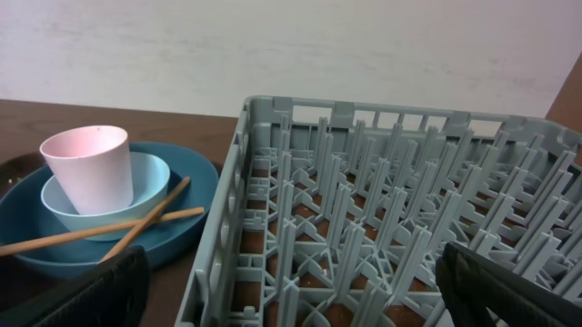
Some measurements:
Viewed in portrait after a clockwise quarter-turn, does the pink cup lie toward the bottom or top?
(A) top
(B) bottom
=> A
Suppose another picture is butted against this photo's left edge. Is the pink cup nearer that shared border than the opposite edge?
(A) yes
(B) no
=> A
